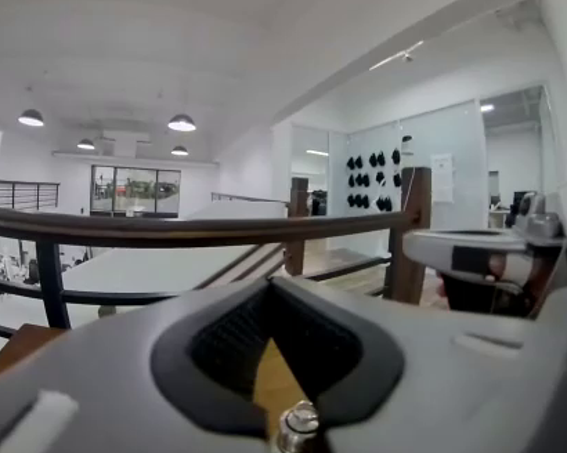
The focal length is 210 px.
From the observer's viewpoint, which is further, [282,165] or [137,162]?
[137,162]

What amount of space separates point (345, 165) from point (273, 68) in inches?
93.22

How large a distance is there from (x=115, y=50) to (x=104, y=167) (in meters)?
3.31

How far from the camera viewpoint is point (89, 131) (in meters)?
3.72

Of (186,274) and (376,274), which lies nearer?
(186,274)

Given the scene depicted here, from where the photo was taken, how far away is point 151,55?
2239 millimetres

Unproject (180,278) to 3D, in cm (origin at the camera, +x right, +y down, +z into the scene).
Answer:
(-93.9, 51.4, 182.7)

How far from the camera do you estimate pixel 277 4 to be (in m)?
1.72

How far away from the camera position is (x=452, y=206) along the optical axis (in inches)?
98.11

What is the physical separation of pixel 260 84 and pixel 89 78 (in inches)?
134.52

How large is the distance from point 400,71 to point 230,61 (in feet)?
9.54

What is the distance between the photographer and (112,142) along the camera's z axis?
163.92 inches

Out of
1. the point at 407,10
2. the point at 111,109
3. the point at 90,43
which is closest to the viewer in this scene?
the point at 407,10

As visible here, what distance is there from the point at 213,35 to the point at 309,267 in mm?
3844

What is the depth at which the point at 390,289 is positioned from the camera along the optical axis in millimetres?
1119

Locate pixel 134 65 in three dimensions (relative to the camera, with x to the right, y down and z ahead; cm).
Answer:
(-256.7, -267.4, 234.2)

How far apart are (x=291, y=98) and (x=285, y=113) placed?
0.40m

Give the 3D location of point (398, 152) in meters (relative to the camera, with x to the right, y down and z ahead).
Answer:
(1.910, -1.124, 3.052)

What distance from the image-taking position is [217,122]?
4.53 meters

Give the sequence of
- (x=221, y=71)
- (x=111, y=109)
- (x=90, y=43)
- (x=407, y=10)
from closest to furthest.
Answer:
(x=407, y=10) < (x=90, y=43) < (x=221, y=71) < (x=111, y=109)

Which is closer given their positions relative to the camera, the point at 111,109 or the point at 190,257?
the point at 190,257

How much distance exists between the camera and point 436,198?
2676 mm

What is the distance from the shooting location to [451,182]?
2460 millimetres
